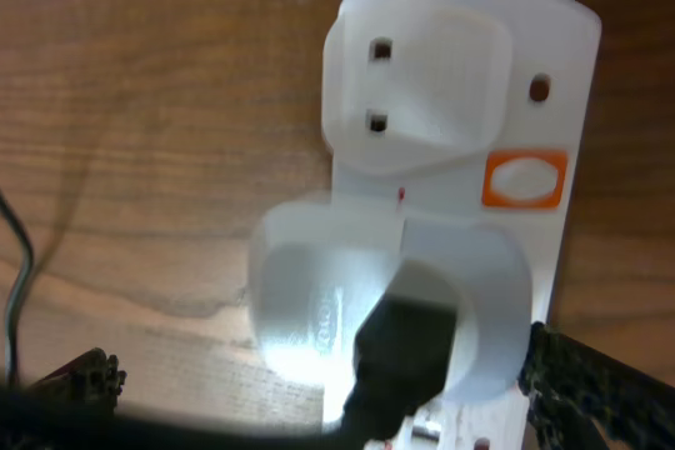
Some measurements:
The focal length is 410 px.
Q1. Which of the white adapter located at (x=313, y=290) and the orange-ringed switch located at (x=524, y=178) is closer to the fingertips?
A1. The white adapter.

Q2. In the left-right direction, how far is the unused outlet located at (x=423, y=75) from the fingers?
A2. Right 31mm.

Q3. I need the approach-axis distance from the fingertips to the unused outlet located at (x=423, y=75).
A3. ~37mm.

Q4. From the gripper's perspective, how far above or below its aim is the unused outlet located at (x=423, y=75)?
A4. Up 62mm.

